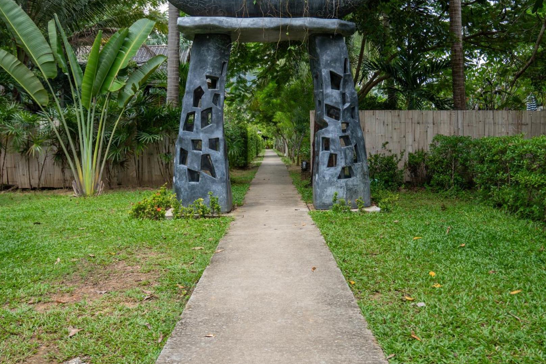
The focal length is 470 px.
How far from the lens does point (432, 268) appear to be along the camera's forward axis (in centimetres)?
504

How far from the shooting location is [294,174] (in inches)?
713

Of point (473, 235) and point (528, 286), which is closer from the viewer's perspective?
point (528, 286)

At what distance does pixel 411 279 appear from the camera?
467 centimetres

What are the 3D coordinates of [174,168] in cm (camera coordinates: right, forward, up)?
(-179, 867, 25)

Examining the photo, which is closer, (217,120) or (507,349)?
(507,349)

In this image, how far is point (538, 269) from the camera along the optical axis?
490 cm

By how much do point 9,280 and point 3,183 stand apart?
9644mm

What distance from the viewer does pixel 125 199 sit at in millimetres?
11041

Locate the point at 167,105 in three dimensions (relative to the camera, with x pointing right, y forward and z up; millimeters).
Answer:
(-2987, 13392, 2161)

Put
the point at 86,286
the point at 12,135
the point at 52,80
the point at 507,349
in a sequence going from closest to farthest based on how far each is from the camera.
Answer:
the point at 507,349 < the point at 86,286 < the point at 12,135 < the point at 52,80

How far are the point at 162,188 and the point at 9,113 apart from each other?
612 cm

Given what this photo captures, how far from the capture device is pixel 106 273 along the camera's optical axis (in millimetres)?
5220

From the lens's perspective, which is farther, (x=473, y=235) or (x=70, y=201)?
(x=70, y=201)

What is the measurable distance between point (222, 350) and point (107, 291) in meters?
1.86

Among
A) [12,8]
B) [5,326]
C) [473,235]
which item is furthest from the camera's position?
[12,8]

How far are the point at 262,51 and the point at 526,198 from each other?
28.3 feet

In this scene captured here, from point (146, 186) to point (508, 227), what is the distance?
985cm

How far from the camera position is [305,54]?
1363 centimetres

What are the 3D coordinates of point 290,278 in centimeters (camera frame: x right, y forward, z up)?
(18, 480, -97)

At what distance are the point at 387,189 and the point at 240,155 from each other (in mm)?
10393

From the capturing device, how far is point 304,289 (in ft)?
14.7

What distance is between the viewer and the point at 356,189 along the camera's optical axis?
880cm
